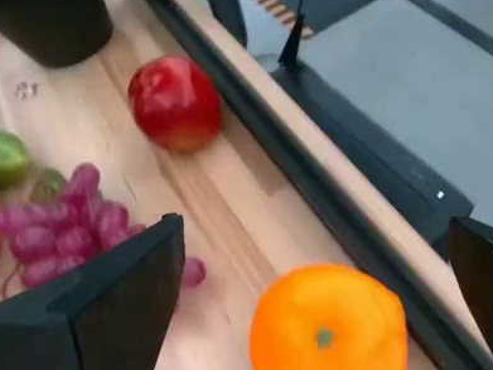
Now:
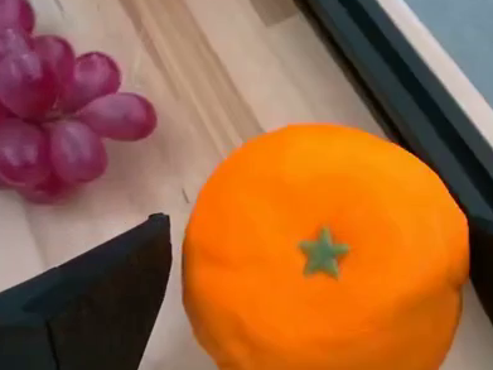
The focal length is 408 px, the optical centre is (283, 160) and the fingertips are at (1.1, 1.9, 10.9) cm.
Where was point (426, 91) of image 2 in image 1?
[367, 233]
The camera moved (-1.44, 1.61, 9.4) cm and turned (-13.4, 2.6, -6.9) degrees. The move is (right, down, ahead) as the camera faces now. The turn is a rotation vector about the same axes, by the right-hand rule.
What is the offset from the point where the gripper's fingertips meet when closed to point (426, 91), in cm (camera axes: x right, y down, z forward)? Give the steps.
Match in image 1: (367, 233)
Lens distortion: small
Without the rotation = (367, 233) rotated by (13.4, -2.6, 6.9) degrees = (343, 145)
Parallax in x = 343 - 426 = -83 px
Pixels from centre = 343 - 283 = 60 px
Depth = (focal length * move right - pixels from centre * move ahead) / parallax = (408 * (-1.44) - 60 * 9.4) / (-83) = (-587.52 - 564) / (-83) = -1151.52 / (-83) = 13.9 cm
Right of the camera = (x - centre x) * depth / focal length = (426 - 283) * 13.9 / 408 = 4.9 cm
Down from the camera = (y - centre y) * depth / focal length = (91 - 160) * 13.9 / 408 = -2.4 cm
Offset = (right, down, depth) - fingertips = (4.9, -2.4, 13.9) - (1.1, 1.9, 10.9) = (3.8, -4.3, 3.0) cm
Between the fingers? no
